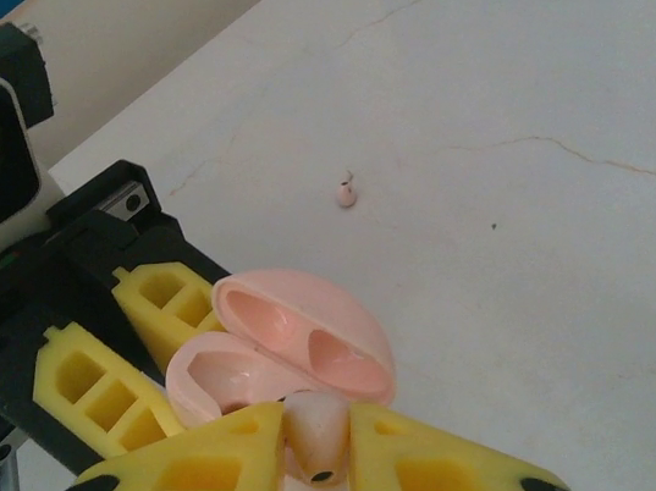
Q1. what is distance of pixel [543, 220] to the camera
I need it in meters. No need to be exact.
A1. Roughly 0.27 meters.

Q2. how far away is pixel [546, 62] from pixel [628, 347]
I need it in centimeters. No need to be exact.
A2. Roughly 21 centimeters.

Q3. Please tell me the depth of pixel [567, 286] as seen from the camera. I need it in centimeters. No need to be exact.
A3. Roughly 25 centimeters.

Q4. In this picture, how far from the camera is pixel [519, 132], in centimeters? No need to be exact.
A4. Roughly 31 centimeters.

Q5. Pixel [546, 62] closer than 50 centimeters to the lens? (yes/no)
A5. Yes.

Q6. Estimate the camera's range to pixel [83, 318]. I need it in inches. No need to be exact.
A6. Roughly 6 inches.

